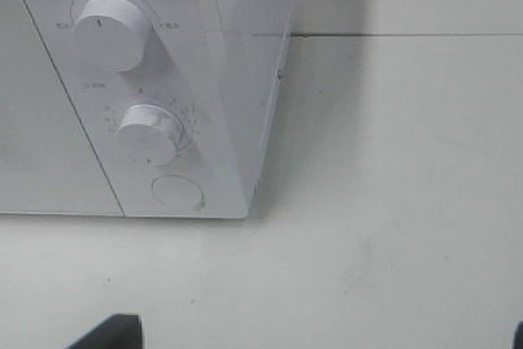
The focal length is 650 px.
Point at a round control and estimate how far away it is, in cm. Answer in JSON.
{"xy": [112, 30], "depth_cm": 33.0}
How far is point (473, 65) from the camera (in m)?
0.580
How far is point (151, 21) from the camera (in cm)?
34.3
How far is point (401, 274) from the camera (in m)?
0.440
